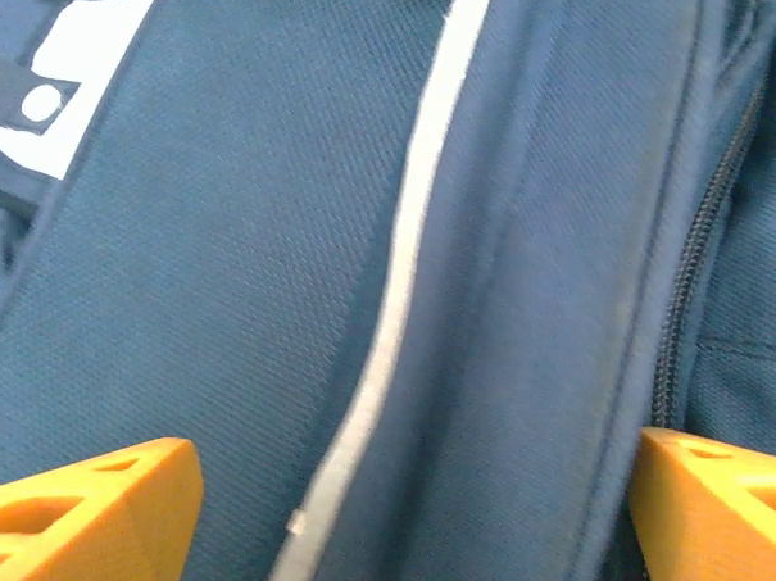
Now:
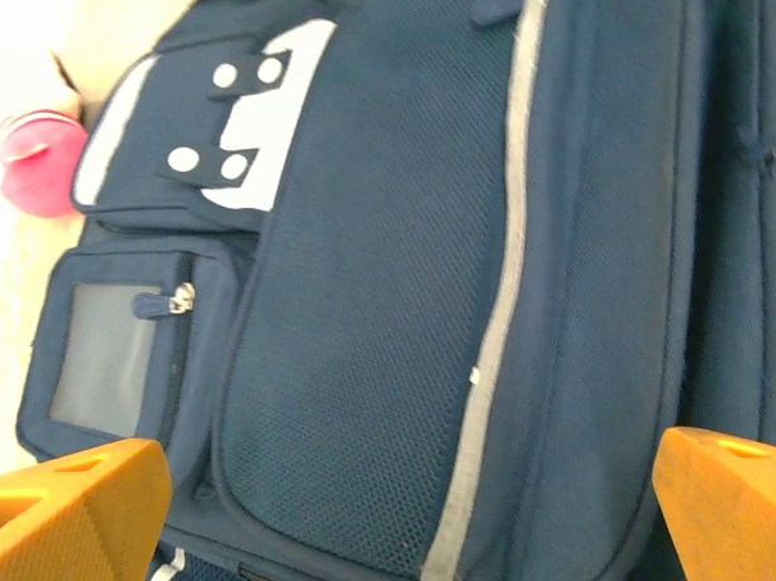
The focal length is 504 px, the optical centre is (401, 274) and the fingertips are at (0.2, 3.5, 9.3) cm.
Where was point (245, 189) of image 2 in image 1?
[46, 140]
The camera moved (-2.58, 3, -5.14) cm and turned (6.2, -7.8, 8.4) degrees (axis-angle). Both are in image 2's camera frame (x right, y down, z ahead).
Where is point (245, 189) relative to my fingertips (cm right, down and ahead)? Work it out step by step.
Same point in image 1: (46, 140)
Lens distortion: small
With the camera's turn undone = (46, 140) rotated by (-6.2, 7.8, -8.4) degrees = (135, 248)
Disparity in x = 135 - 245 = -110 px
Pixels from centre = 135 - 401 = -266 px
Depth = (focal length × move right - pixels from centre × move ahead) / disparity = (504 × (-2.58) - (-266) × (-5.14)) / (-110) = (-1300.32 - 1367.24) / (-110) = -2667.56 / (-110) = 24.3 cm
Right of the camera = (x - centre x) × depth / focal length = (245 - 401) × 24.3 / 504 = -7.5 cm
Down from the camera = (y - centre y) × depth / focal length = (189 - 274) × 24.3 / 504 = -4.1 cm
From the fingertips = (right, down, depth) - fingertips = (-7.5, -4.1, 24.3) - (0.2, 3.5, 9.3) = (-7.7, -7.6, 15.0) cm
Is that point where the fingertips would close? no
